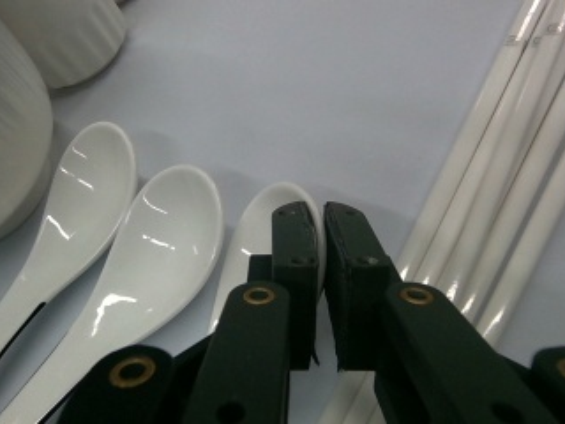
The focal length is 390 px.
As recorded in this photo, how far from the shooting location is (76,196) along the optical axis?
0.150 meters

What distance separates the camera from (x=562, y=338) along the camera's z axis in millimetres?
100

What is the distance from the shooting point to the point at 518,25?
0.142 meters

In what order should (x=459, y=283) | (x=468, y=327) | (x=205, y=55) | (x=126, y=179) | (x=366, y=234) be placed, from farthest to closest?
(x=205, y=55) → (x=126, y=179) → (x=459, y=283) → (x=366, y=234) → (x=468, y=327)

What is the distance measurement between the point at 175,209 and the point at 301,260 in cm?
6.8

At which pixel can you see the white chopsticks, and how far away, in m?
(528,166), 0.117 m

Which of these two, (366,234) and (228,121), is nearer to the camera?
(366,234)

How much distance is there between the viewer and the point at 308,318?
0.077 m

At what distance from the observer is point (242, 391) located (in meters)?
0.050

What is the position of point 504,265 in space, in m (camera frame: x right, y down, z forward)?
(0.065, 0.016, 0.112)

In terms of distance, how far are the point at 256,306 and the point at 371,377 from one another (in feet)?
0.182

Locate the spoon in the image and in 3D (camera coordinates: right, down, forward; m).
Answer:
(258,239), at (-0.007, 0.008, 0.118)

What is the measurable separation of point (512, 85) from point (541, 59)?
0.036 ft

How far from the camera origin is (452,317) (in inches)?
2.50

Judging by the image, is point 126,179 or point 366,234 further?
point 126,179

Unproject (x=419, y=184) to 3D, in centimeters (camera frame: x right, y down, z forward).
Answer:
(4.6, -0.9, 13.0)

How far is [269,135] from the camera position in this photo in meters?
0.157

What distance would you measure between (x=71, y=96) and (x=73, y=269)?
112mm

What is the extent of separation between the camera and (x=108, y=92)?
0.198 m
